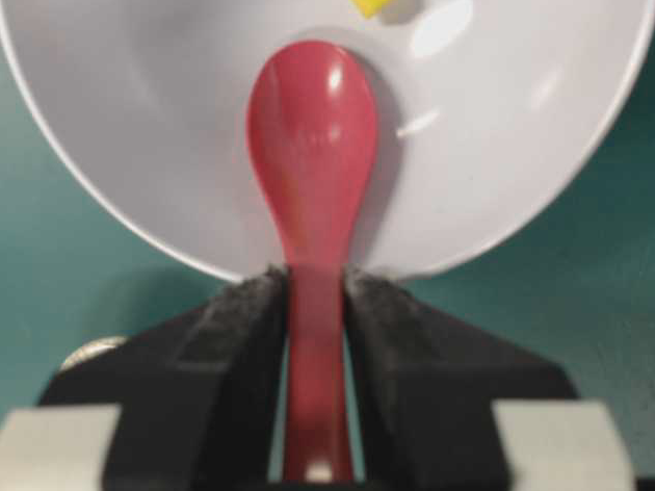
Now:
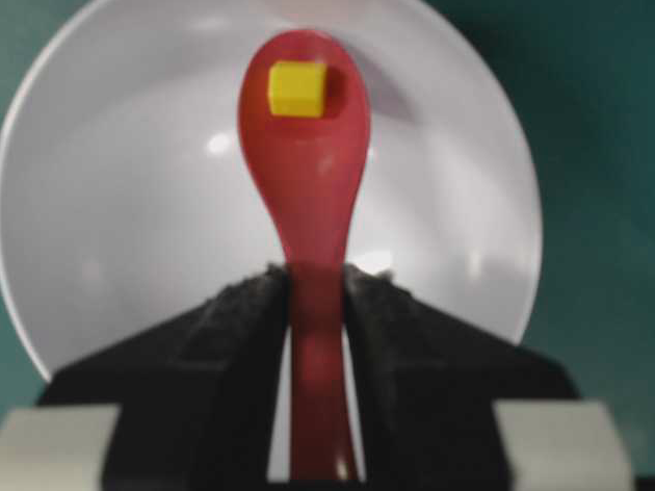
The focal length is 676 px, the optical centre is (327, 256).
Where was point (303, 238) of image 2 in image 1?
moved
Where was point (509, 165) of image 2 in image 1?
out of view
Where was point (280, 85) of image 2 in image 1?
moved
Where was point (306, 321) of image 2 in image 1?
moved
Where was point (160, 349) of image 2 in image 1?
on the gripper
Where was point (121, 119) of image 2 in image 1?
out of view
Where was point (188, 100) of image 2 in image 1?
out of view
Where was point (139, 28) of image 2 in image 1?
out of view
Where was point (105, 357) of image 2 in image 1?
on the gripper
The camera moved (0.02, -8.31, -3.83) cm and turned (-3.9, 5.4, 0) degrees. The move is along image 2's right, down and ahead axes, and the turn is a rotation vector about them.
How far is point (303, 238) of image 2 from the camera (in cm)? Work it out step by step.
Match in image 1: it moved, so can't triangulate
Depth: about 14.7 cm
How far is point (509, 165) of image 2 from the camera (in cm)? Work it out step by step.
Match in image 1: out of view, so can't triangulate
Depth: about 19.1 cm
